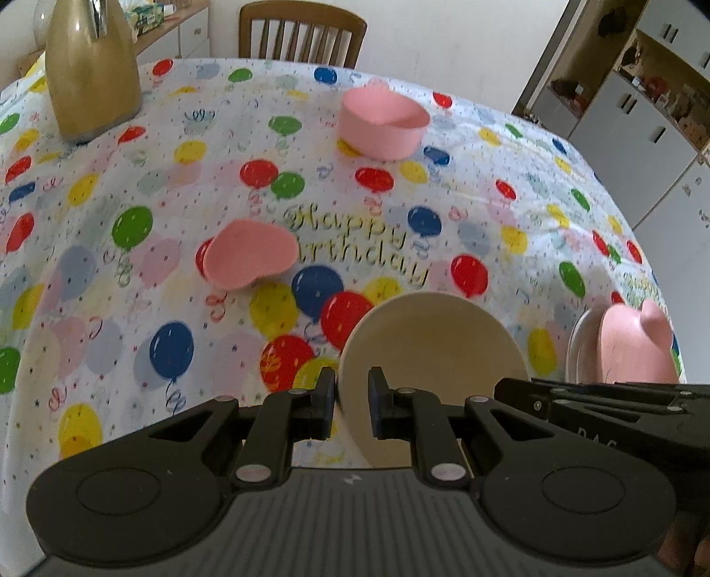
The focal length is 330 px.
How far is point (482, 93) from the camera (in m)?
1.141
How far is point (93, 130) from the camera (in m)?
0.304
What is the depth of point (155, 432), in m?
0.069
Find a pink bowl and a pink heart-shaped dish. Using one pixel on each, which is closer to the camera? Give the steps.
Pink bowl: at (390, 113), depth ≈ 39.5 cm
Pink heart-shaped dish: at (247, 251), depth ≈ 25.7 cm
Comparison: 25.7 < 39.5
Answer: pink heart-shaped dish
